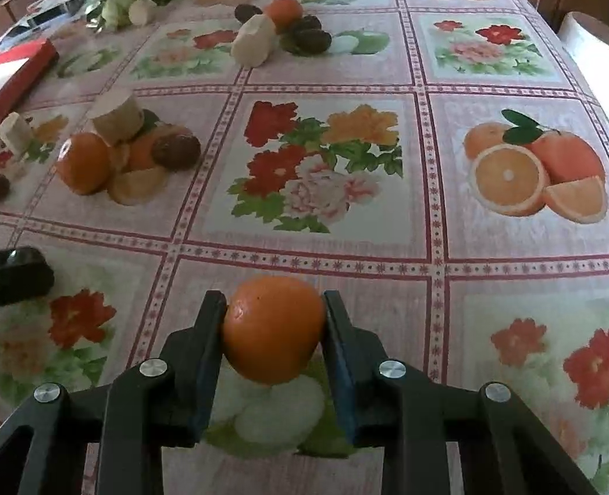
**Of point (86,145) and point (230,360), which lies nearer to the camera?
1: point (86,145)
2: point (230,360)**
2

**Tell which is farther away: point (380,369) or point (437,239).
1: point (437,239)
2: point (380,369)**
1

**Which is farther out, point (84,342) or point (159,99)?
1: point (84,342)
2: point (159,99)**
2

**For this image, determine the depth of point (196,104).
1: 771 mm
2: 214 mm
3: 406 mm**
2

